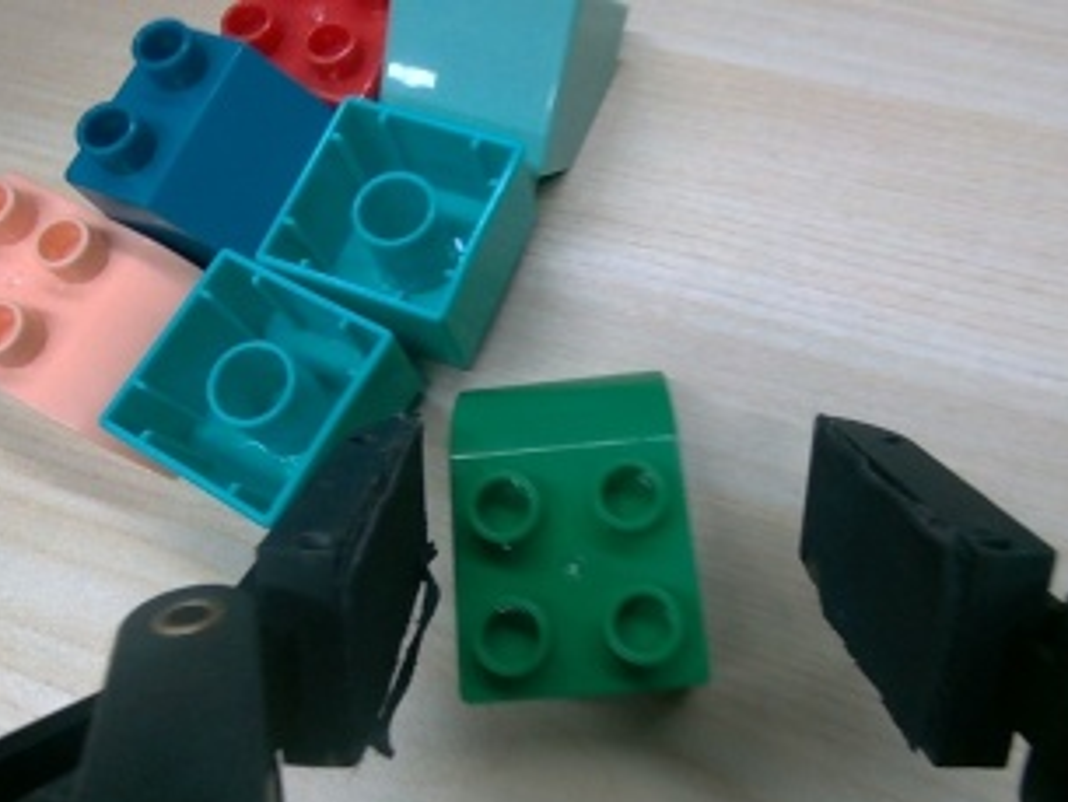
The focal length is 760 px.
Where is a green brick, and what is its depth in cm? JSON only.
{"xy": [576, 534], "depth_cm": 10.5}
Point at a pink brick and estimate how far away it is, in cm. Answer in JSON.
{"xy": [29, 288], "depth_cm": 12.0}
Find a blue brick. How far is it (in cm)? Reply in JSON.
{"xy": [208, 131], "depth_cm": 11.6}
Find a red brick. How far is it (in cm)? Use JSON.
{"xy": [302, 40], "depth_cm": 12.7}
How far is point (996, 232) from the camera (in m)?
0.130
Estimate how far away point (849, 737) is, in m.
0.108
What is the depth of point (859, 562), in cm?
8.1
